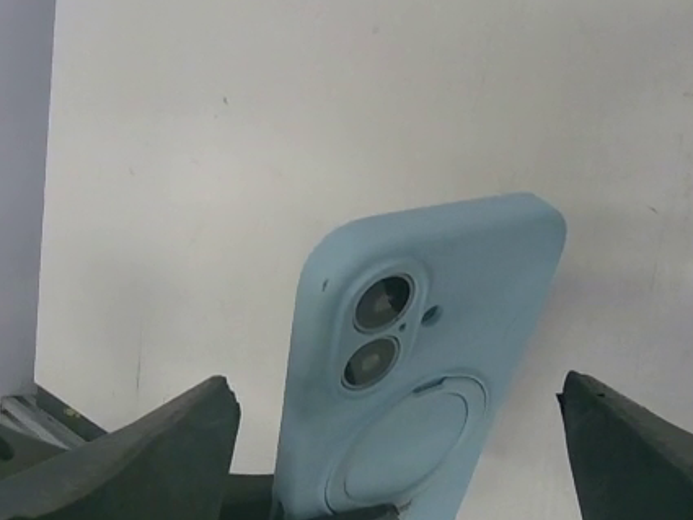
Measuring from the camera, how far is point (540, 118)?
270mm

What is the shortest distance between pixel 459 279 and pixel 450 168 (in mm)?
163

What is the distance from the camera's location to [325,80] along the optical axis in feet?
1.205

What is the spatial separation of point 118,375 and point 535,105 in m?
0.408

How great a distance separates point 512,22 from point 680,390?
172mm

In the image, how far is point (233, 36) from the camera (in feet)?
1.417

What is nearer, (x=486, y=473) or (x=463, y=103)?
(x=486, y=473)

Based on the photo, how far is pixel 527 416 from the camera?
0.871 feet

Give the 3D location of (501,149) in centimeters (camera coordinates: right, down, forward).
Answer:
(6.9, -4.9, 28.3)

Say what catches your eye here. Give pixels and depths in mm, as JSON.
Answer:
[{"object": "phone", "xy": [421, 354], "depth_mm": 156}]

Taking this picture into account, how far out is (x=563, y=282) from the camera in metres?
0.258

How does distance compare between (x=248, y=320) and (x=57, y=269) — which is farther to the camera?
(x=57, y=269)

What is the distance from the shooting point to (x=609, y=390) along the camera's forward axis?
4.77 inches

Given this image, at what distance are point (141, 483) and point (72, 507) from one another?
0.019 meters

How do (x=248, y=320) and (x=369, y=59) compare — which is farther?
(x=248, y=320)

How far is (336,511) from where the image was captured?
0.586 ft

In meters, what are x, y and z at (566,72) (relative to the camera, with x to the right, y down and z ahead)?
(0.091, -0.078, 0.262)

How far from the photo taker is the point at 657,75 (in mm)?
235
